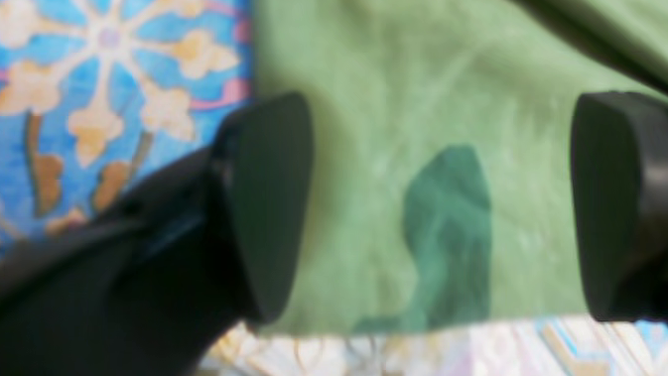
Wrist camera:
the spot at pixel <380, 185> observed depth	16.6 cm
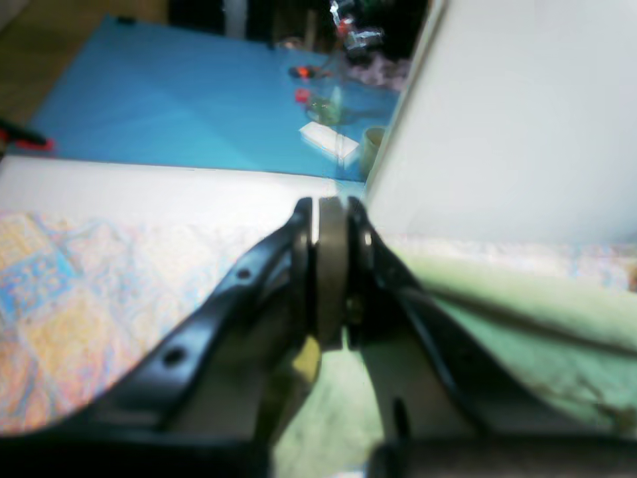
the spot at pixel <592, 48> observed depth	45.7 cm
